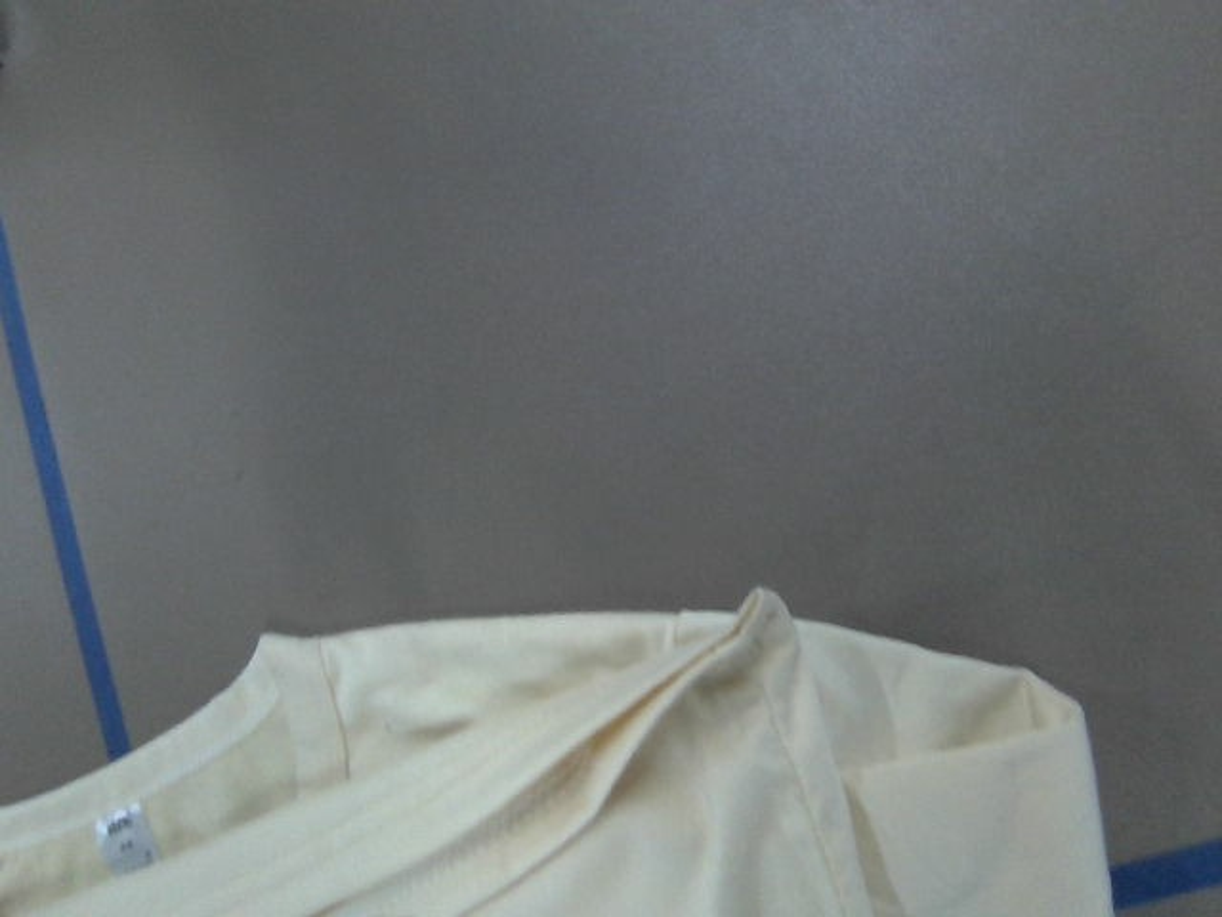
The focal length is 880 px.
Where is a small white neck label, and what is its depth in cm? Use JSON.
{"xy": [125, 839], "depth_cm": 28.9}
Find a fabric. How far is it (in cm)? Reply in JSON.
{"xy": [583, 763], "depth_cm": 24.5}
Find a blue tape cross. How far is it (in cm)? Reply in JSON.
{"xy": [73, 574], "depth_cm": 30.7}
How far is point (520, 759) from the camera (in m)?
0.251
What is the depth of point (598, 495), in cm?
25.3
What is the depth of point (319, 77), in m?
0.295
